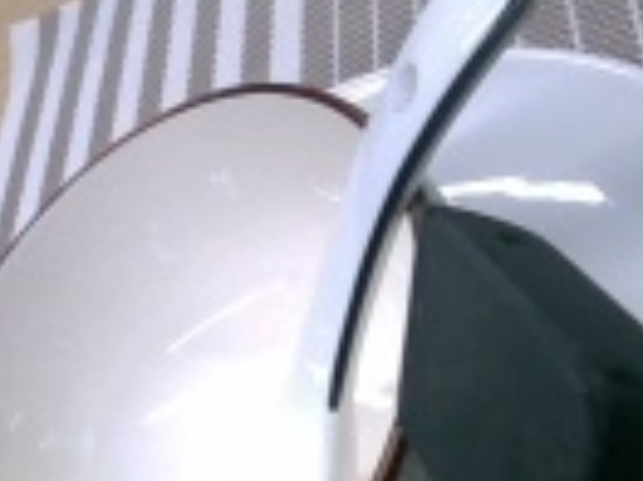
* **the spot at pixel x=46, y=439 z-depth (m):** 0.205
* **farther item, the spot at pixel x=292, y=184 vs the spot at pixel x=478, y=257:** spot at pixel x=292, y=184
* **true distance the spot at pixel x=149, y=242 to the spot at pixel x=400, y=169 (m):** 0.076
* **the spot at pixel x=223, y=365 / the spot at pixel x=46, y=439 distance (m):** 0.038
